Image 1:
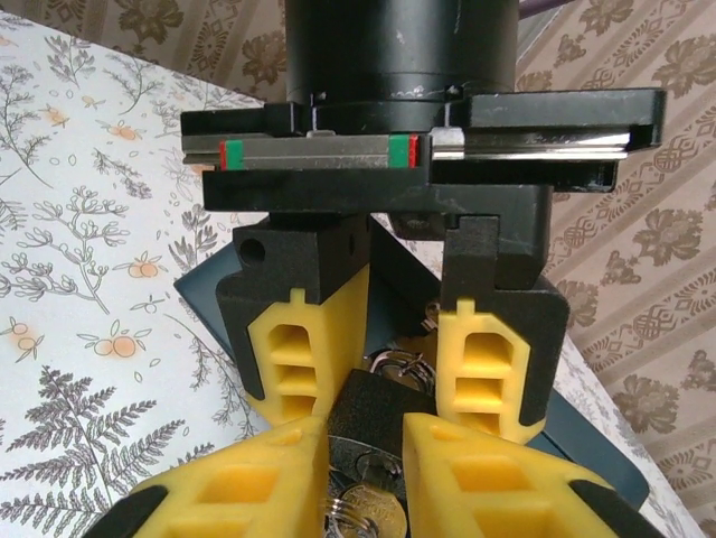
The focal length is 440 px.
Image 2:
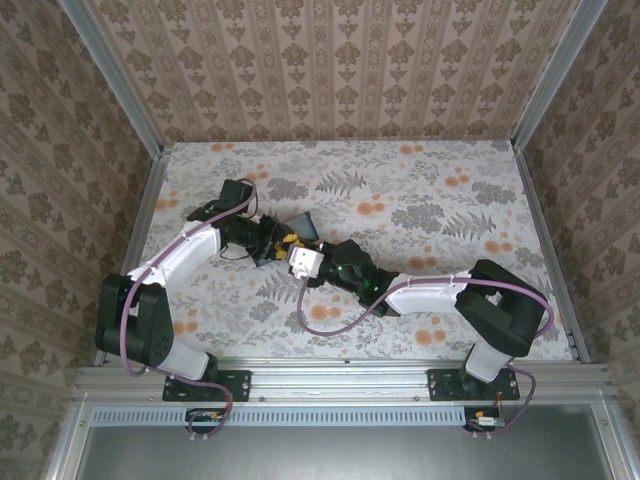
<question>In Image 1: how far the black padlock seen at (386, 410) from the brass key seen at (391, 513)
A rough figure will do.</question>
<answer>~2 cm</answer>
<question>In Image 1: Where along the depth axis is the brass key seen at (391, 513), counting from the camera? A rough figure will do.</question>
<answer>~10 cm</answer>
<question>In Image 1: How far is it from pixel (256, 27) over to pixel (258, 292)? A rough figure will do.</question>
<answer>~53 cm</answer>
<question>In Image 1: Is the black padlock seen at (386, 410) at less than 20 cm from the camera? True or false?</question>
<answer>True</answer>
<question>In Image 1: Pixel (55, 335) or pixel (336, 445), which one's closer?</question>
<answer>Pixel (336, 445)</answer>
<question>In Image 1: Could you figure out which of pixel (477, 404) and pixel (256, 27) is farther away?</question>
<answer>Pixel (256, 27)</answer>
